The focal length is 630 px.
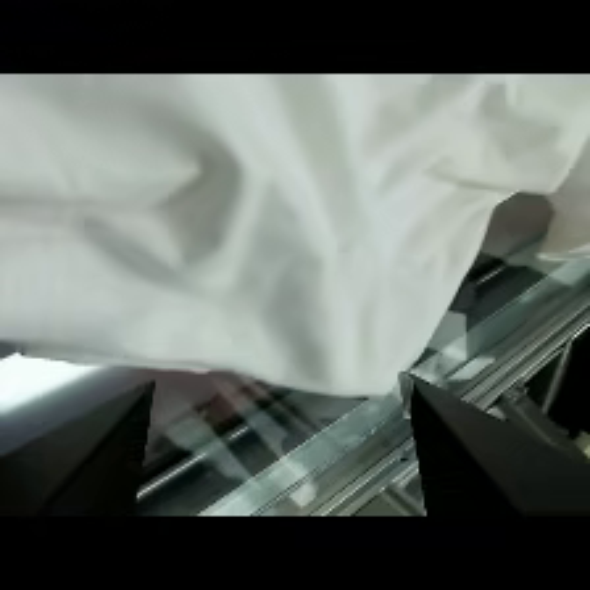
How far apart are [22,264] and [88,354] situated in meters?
0.048

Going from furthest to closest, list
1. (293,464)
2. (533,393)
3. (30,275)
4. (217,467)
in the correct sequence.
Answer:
(533,393)
(217,467)
(30,275)
(293,464)

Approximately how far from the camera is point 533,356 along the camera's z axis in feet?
1.964

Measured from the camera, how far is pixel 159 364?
0.886 feet

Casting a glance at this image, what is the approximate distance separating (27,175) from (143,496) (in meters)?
0.212

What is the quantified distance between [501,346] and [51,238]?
45.4 cm

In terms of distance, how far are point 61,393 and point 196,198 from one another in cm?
10.8

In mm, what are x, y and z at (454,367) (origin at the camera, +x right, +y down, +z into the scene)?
(152, 53, 537)

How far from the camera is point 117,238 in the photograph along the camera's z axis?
0.833ft

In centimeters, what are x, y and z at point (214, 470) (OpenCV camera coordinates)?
(-3.8, 10.4, 39.8)

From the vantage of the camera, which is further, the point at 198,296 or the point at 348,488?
the point at 348,488

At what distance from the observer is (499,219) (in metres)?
0.486

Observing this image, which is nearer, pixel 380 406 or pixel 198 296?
pixel 198 296

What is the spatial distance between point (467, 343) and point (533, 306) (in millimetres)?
103

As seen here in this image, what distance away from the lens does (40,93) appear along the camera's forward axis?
208mm

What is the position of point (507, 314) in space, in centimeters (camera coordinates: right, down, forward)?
(20.6, 0.9, 56.3)

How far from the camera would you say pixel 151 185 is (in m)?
0.252

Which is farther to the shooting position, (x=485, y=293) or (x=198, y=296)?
(x=485, y=293)

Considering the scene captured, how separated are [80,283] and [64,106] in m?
0.068

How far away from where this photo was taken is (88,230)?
0.246 metres

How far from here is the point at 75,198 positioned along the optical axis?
0.772ft

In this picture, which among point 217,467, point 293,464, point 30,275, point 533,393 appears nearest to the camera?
point 293,464

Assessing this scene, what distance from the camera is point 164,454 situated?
0.360 metres
